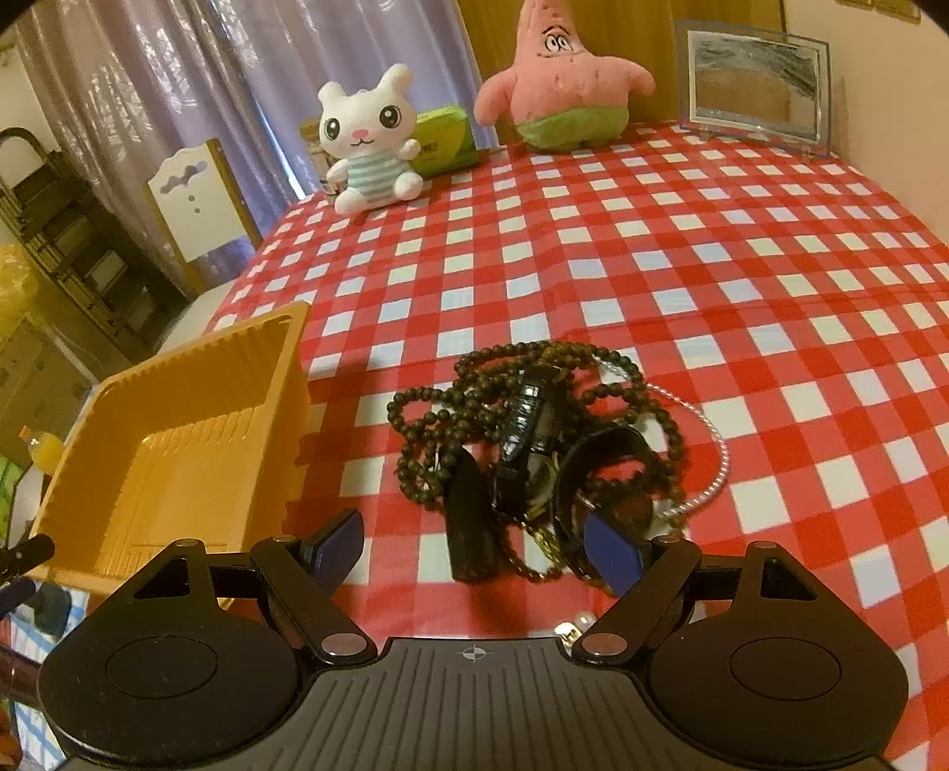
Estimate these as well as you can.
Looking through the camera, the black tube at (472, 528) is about 21.2 centimetres away.
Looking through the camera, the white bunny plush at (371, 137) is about 44.5 centimetres away.
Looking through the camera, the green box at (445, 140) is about 51.3 centimetres away.
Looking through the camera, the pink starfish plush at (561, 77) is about 41.6 centimetres away.
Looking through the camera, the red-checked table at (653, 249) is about 33.5 centimetres away.
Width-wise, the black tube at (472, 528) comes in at 2.6 centimetres.
